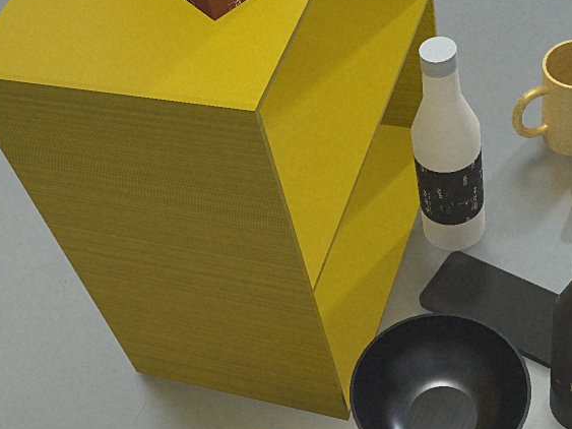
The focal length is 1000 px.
The direct distance between the phone at (x=495, y=302) and the bowl at (x=440, y=393) works out to 10.4 cm.
The estimated depth of the bowl at (x=440, y=393) from the camera is 86.0 cm.
The distance between the lens and the phone at (x=495, y=302) is 90.3 cm.
The range from the camera to the spot at pixel (x=385, y=224) is 98.8 cm.
From the lens, the spot at pixel (x=433, y=356) is about 87.1 cm away.
Taking depth into account, the spot at pixel (x=567, y=414) and the spot at pixel (x=433, y=356) are 12.6 cm apart.
Between the spot at pixel (x=465, y=165) and the spot at pixel (x=483, y=0), the distance is 37.8 cm.
